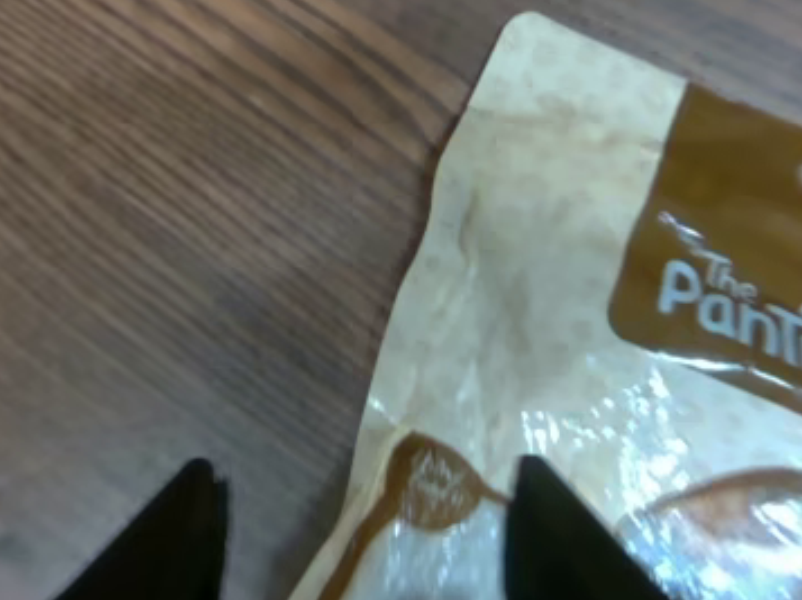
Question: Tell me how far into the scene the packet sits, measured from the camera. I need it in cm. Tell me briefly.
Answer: Close to 14.6 centimeters.

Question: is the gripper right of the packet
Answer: No

